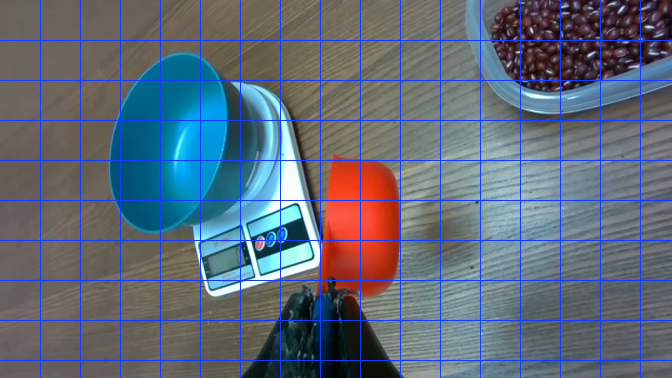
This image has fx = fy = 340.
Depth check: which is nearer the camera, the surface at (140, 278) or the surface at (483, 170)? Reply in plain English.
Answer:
Measured from the camera, the closer of the surface at (140, 278) and the surface at (483, 170) is the surface at (483, 170).
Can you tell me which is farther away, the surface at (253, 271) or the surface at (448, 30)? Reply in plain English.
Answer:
Out of the surface at (253, 271) and the surface at (448, 30), the one further from the camera is the surface at (253, 271).
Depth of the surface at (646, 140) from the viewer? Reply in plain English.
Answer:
From the viewpoint of this photo, the surface at (646, 140) is 22.5cm away.
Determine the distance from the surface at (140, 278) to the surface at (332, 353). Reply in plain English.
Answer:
Straight-line distance, the surface at (140, 278) to the surface at (332, 353): 47.5cm.
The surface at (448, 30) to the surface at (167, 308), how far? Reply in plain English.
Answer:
The distance of the surface at (448, 30) from the surface at (167, 308) is about 44.1cm.
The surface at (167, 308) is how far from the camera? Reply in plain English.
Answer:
Along the camera's viewing axis, the surface at (167, 308) is 42.3cm out.
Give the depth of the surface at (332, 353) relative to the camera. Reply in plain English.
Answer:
The z-distance from the camera to the surface at (332, 353) is 7.1cm.
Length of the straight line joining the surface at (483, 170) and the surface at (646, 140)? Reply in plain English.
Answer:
As the crow flies, the surface at (483, 170) to the surface at (646, 140) is 10.1cm.
